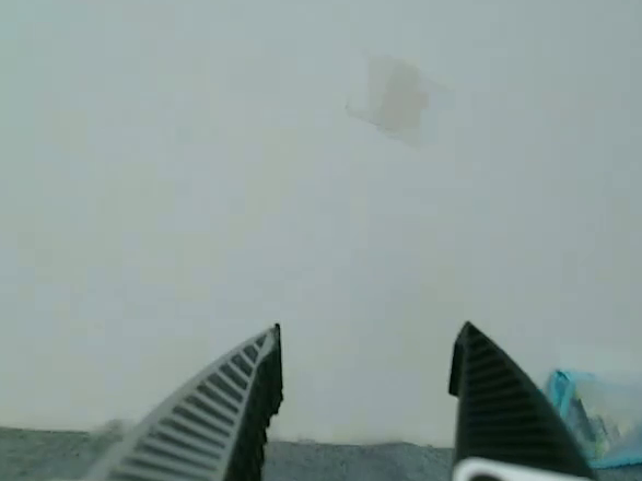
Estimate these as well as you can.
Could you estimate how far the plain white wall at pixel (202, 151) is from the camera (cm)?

39.4 centimetres.

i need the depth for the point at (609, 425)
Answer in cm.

59.0 centimetres.

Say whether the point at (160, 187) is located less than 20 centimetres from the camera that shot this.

No.

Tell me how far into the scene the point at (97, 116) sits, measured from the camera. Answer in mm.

366 millimetres.

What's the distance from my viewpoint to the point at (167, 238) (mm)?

411 millimetres.

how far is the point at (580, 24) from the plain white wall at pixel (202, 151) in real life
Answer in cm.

33.8 centimetres.

